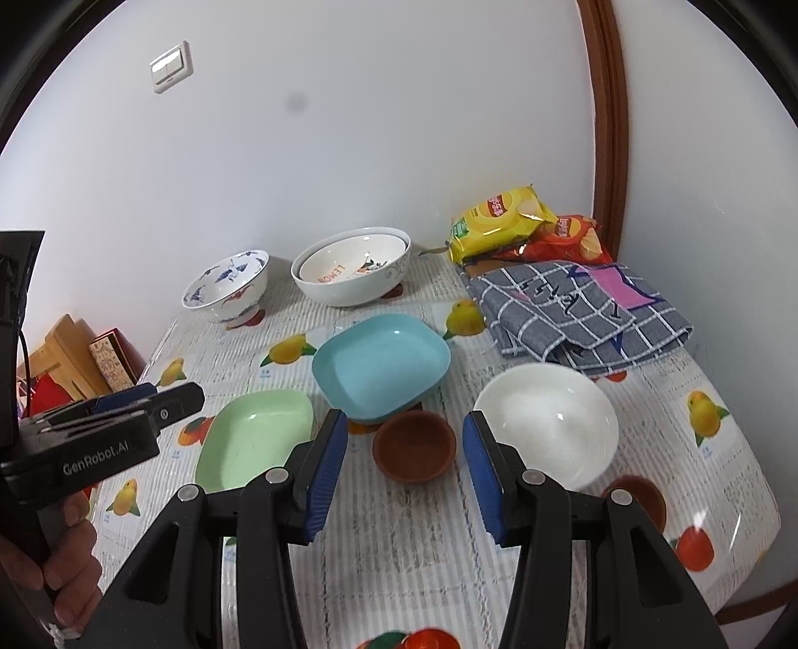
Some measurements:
In the real scene, the white bowl at column 242, row 289 and the brown bowl at column 414, row 447 are separated by 349mm, point to point.
The true width of the brown bowl at column 414, row 447 is 72mm.
Comparing how far the white bowl at column 242, row 289 and the green plate at column 256, row 431 are from the camera, the farther is the white bowl.
The z-distance from the camera to the brown bowl at column 414, row 447 is 266mm.
The actual distance between the green plate at column 256, row 431 and the grey checked cloth at column 597, row 321 is close to 422mm.
